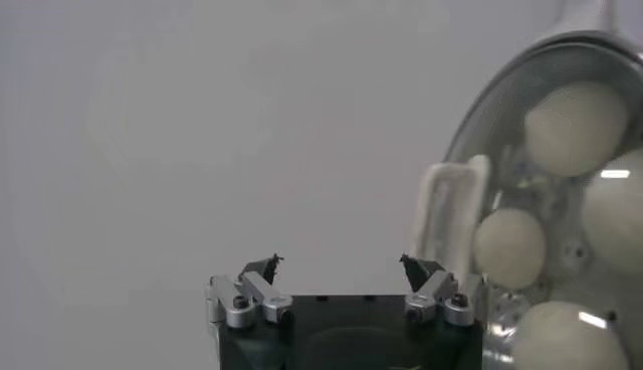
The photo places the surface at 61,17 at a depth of 53 cm.
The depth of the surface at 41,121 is 51 cm.
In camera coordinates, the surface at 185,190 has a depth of 51 cm.
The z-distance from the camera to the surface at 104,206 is 50 cm.
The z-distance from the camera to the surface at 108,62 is 53 cm.
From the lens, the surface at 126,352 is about 49 cm away.
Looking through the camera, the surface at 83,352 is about 49 cm away.
